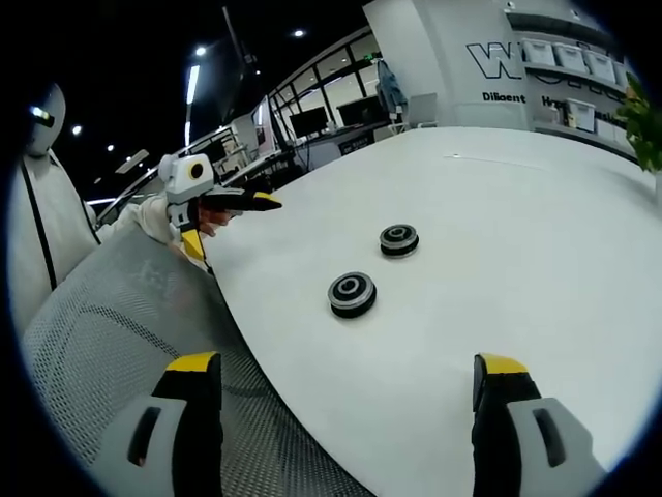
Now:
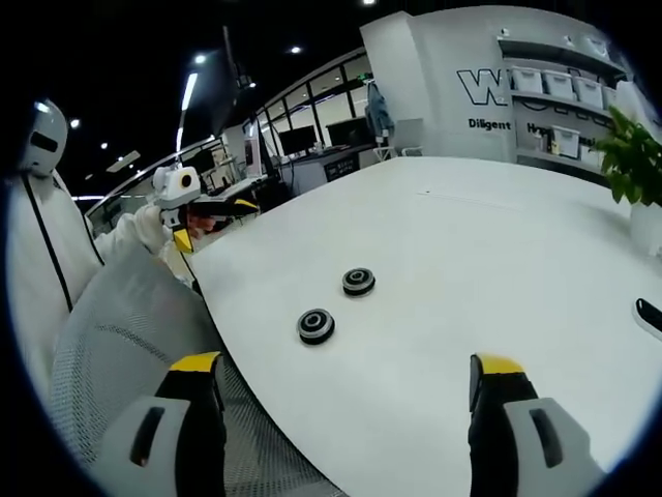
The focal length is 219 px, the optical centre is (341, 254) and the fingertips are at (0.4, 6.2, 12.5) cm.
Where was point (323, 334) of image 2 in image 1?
[362, 304]
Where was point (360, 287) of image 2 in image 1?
[401, 245]
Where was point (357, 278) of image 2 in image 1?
[397, 234]
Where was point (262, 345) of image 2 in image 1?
[283, 323]
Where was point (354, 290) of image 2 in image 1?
[394, 249]
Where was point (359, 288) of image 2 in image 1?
[400, 246]
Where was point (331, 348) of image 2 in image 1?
[370, 321]
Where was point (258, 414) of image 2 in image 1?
[277, 407]
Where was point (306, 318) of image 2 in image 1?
[340, 284]
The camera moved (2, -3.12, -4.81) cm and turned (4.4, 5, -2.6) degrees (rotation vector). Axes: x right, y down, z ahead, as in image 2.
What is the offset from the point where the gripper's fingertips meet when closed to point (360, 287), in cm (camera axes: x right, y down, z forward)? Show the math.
In image 1: (401, 245)
Lens distortion: small
Without the rotation = (401, 245) rotated by (-4.4, -5, 2.6) degrees = (381, 264)
Shift in y = 264 - 287 = -23 px
Pixels from centre = 264 - 254 = 10 px
Depth = (focal length · move down - pixels from centre · move ahead) / shift = (219 · (-3.12) - 10 · (-4.81)) / (-23) = (-683.28 - (-48.1)) / (-23) = -635.18 / (-23) = 27.6 cm
Right of the camera = (x - centre x) · depth / focal length = (360 - 341) · 27.6 / 219 = 2.4 cm
Down from the camera = (y - centre y) · depth / focal length = (287 - 254) · 27.6 / 219 = 4.2 cm
From the fingertips = (right, down, depth) - fingertips = (2.4, 4.2, 27.6) - (0.4, 6.2, 12.5) = (2.0, -2.0, 15.1) cm
If I closed now, would that point be between the fingertips? no
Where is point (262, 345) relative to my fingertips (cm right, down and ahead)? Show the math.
In image 1: (283, 323)
Lens distortion: too large to triangulate
Depth ≈ 24.4 cm
Right of the camera ≈ -9.9 cm
Down from the camera ≈ 11.3 cm
From the fingertips = (right, down, depth) - fingertips = (-9.9, 11.3, 24.4) - (0.4, 6.2, 12.5) = (-10.3, 5.1, 11.9) cm
If I closed now, would that point be between the fingertips? no
